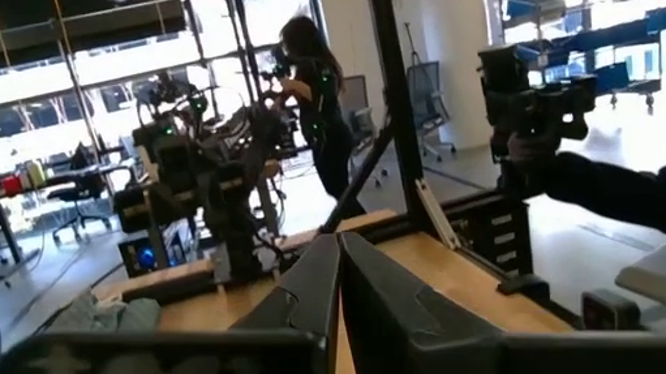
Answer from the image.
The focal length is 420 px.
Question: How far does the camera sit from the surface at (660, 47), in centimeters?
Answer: Depth: 499.6 cm.

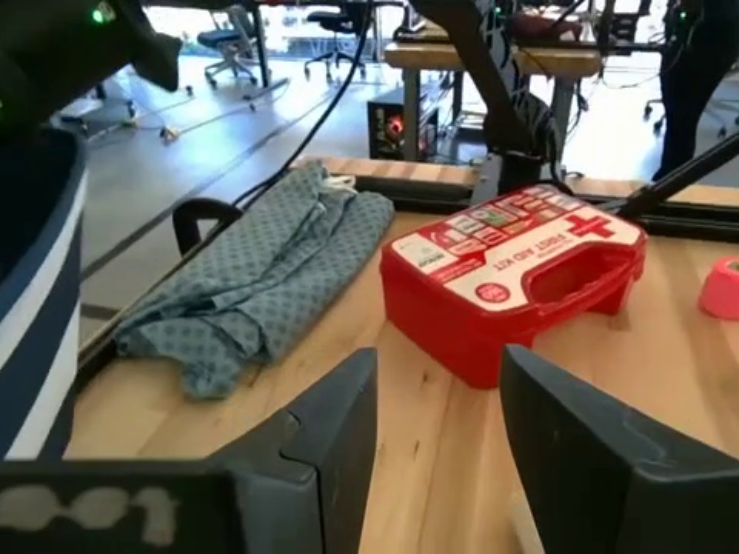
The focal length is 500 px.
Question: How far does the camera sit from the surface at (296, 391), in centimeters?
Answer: Depth: 44.7 cm.

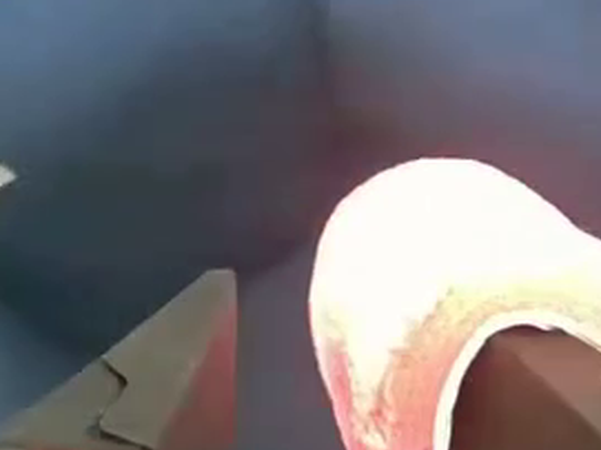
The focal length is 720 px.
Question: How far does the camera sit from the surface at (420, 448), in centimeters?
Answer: Depth: 9.3 cm.

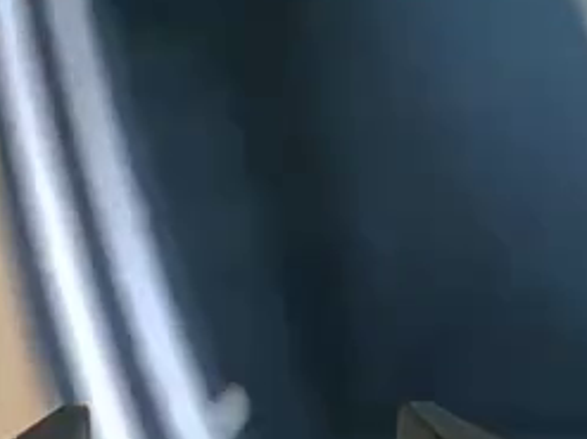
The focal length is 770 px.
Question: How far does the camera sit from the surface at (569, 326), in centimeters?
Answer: Depth: 45.4 cm.

